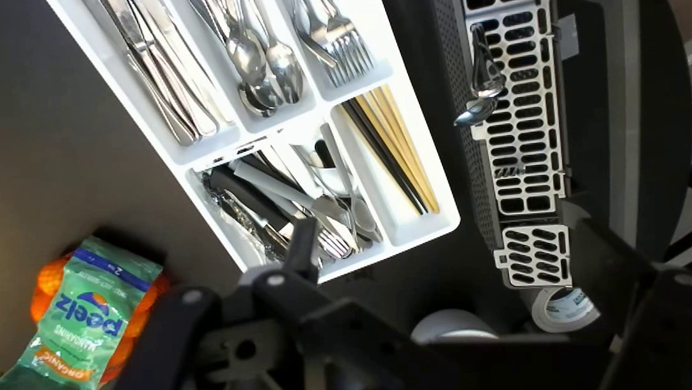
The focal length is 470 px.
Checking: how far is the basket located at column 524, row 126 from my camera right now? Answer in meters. 0.439
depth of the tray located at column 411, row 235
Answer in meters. 0.624
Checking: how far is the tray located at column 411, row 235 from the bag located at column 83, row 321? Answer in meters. 0.421
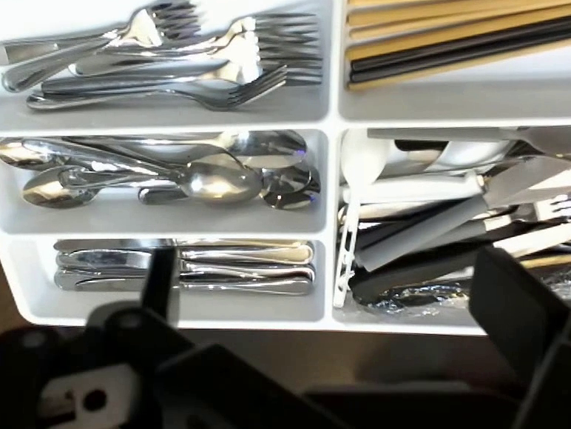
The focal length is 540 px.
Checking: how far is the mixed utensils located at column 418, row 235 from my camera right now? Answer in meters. 0.431
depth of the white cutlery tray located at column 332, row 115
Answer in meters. 0.370
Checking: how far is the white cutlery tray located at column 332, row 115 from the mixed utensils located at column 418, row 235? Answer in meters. 0.125
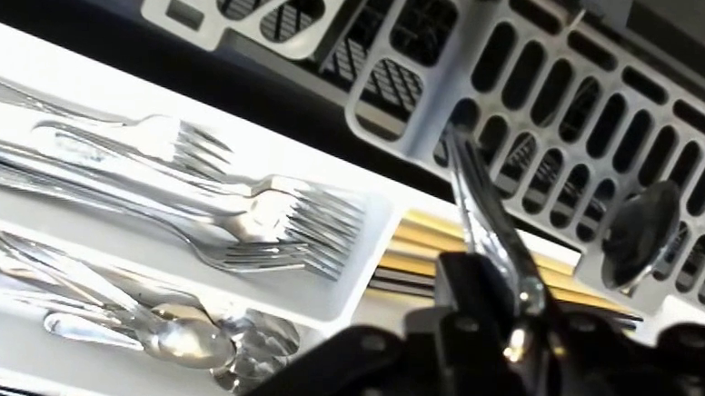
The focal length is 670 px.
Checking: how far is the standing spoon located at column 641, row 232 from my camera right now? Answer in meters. 0.219
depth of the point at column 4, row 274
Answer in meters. 0.392
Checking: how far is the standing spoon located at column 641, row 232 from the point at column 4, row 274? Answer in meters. 0.347
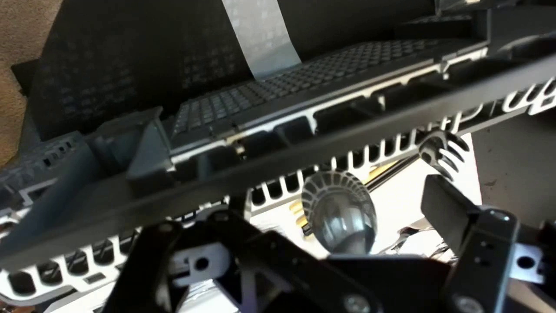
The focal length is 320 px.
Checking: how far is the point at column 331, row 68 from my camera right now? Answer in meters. 0.251
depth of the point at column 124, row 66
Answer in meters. 0.284
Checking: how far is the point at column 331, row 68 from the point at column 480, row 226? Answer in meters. 0.175
